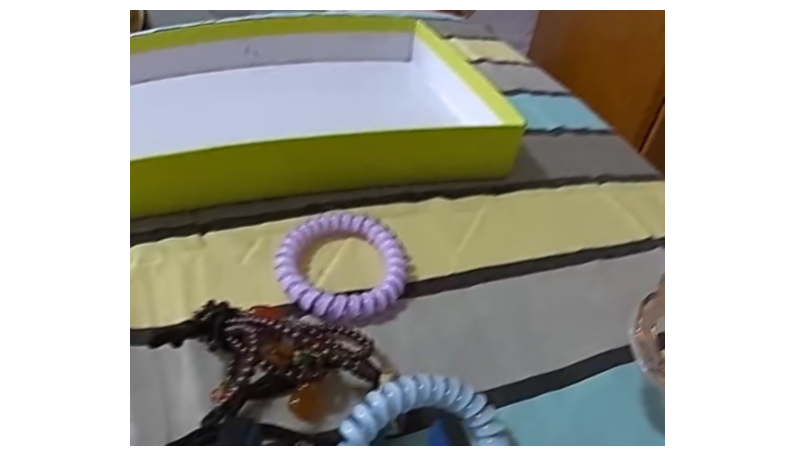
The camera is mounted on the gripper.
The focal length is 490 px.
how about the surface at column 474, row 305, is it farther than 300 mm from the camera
No
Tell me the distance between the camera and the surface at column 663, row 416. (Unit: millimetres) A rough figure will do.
That's 160 mm.
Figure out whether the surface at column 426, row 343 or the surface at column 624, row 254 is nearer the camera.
The surface at column 426, row 343 is in front.
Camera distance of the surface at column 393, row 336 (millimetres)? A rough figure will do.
Looks like 169 mm.
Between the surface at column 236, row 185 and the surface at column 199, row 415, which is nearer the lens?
The surface at column 199, row 415 is in front.
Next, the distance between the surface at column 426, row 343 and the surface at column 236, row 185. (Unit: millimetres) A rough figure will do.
It comes to 103 mm.
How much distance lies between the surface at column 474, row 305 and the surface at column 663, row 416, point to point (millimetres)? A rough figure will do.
approx 90 mm
